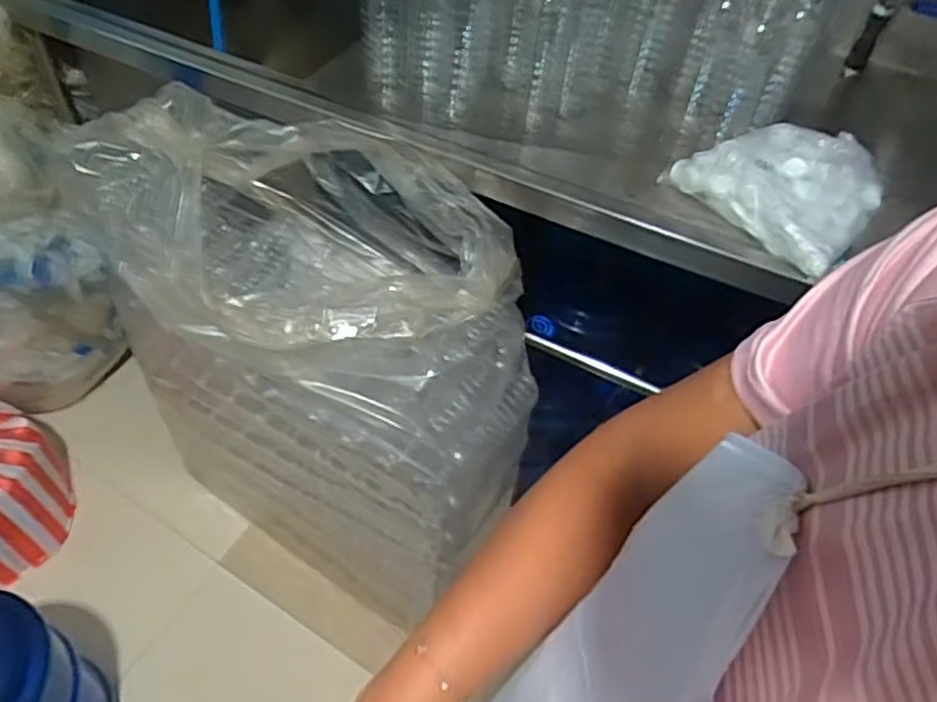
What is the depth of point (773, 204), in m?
0.78
